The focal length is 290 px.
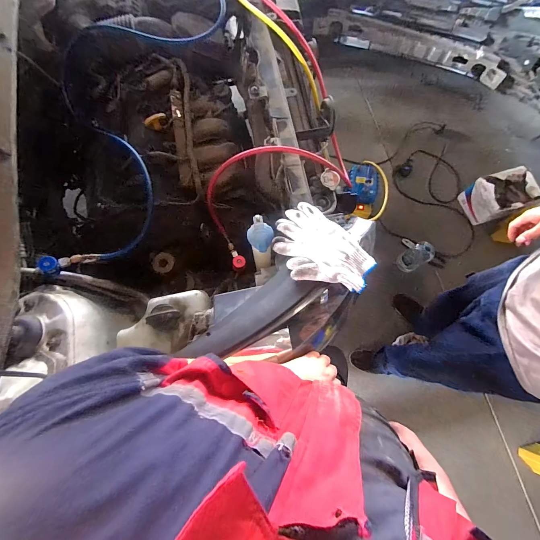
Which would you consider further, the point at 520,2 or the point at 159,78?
the point at 520,2

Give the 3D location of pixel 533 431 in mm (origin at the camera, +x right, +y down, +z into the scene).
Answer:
(1159, 708, 1265)

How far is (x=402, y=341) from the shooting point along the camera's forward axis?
139.8cm

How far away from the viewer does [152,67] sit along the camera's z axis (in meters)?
0.803

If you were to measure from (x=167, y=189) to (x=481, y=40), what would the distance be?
2008 millimetres

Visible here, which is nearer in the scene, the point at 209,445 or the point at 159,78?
the point at 209,445

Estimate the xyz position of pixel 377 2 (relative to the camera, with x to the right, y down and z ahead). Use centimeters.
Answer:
(60.5, -150.5, 161.8)

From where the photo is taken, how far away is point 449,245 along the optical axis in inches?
65.04

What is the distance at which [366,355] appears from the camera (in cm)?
137.1

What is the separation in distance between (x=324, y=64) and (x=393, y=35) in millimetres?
439

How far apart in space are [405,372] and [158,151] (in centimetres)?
116.6

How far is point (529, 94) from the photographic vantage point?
1589 mm

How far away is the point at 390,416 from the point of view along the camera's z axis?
1289mm

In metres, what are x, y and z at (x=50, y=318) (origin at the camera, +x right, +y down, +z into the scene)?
(-0.446, 0.099, 0.586)

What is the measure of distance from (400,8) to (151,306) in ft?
6.947

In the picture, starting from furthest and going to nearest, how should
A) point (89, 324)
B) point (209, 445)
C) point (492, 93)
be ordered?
point (492, 93) > point (89, 324) > point (209, 445)

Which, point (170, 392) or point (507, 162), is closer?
point (170, 392)

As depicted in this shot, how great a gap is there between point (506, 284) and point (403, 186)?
3.908ft

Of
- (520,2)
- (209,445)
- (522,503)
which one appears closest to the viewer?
(209,445)

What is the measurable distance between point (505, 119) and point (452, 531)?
7.346 feet

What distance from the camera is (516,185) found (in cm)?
146.2

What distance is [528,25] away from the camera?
1.468 m

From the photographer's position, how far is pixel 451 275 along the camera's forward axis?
1.656 m
